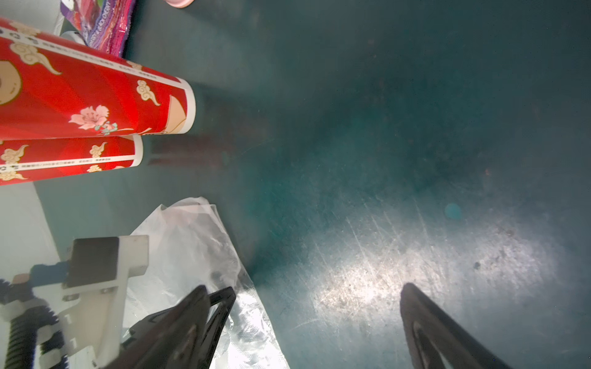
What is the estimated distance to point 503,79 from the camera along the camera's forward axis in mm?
121

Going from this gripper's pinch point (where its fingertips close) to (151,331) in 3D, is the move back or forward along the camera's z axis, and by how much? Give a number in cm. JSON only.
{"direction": "back", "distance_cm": 2.3}

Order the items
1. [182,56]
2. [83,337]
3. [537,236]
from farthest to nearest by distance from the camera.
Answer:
[182,56] > [83,337] > [537,236]

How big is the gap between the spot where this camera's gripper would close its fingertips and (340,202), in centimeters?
9.5

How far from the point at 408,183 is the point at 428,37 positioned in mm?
91

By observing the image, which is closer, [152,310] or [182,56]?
[182,56]

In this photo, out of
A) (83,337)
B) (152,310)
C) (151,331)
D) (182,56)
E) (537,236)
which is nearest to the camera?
(151,331)

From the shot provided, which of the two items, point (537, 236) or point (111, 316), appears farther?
point (111, 316)

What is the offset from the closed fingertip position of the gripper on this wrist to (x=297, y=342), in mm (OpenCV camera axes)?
(-4, 109, 124)

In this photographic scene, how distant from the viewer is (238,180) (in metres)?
0.229

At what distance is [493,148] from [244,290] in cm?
25.8

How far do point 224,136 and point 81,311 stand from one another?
0.578 feet

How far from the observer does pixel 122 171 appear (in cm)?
35.5

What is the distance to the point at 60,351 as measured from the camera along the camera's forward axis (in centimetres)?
14.9

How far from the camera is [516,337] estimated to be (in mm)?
133

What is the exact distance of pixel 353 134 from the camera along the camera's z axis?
0.165 meters

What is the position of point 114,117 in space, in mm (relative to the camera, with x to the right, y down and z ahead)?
(-163, -51, 181)

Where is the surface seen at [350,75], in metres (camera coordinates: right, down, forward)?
(0.038, -0.076, 0.160)

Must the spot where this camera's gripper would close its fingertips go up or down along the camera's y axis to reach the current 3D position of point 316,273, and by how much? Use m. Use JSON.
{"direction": "down", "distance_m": 0.031}

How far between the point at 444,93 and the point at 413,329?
0.130m

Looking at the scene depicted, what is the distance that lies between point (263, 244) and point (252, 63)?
0.564ft

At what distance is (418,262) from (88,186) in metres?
0.600

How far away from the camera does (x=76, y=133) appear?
0.554 feet

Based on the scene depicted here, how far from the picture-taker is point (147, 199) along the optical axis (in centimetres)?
32.6

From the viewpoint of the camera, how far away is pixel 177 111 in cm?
22.6

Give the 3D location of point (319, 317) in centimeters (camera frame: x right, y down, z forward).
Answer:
(1.9, 12.4, 20.2)
